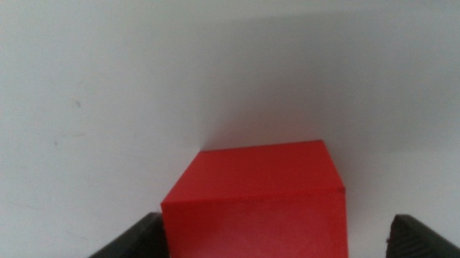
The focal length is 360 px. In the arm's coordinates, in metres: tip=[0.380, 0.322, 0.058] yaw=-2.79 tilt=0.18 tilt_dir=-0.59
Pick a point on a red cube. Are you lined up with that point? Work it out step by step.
Red cube: at (257, 216)
Spot straight below the gripper: (277, 239)
Offset right in the image ≈ -0.004 m
Offset up in the image ≈ 0.014 m
Image right, in the arm's axes = (cos(yaw), sin(yaw)) = (cos(-2.79), sin(-2.79)) = (-0.939, -0.344)
Image up, in the arm's axes = (-sin(yaw), cos(yaw)) = (0.344, -0.939)
Move = offset right × image right + offset up × image up = -0.004 × (-0.939, -0.344) + 0.014 × (0.344, -0.939) = (0.009, -0.012) m
New position = tip + move = (0.380, 0.322) + (0.009, -0.012) = (0.389, 0.310) m
Length of the move = √(0.009² + (-0.012)²) = 0.015 m
Lined up (within 0.02 m)? 0.015 < 0.02, so yes
